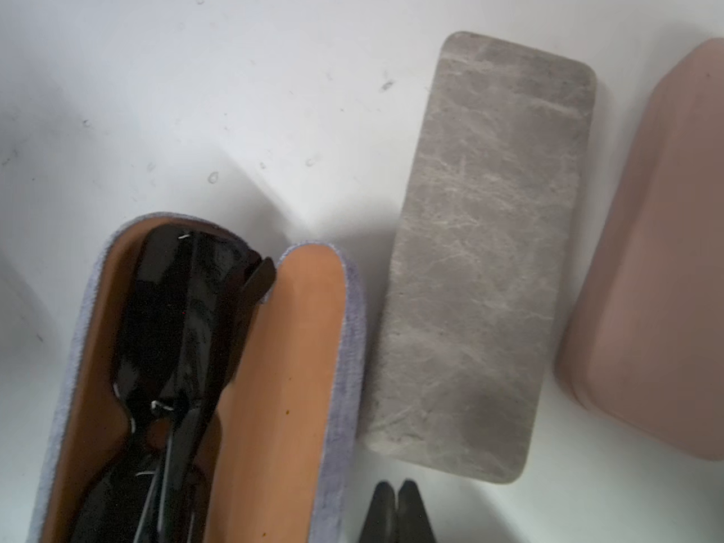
Let me know the length of the grey closed case at column 480, row 253. No need to be exact. Tell me briefly.
My estimate is 158 mm.
How much is the width of the grey closed case at column 480, row 253? No need to be exact. Tell me briefly.
I'd say 64 mm.
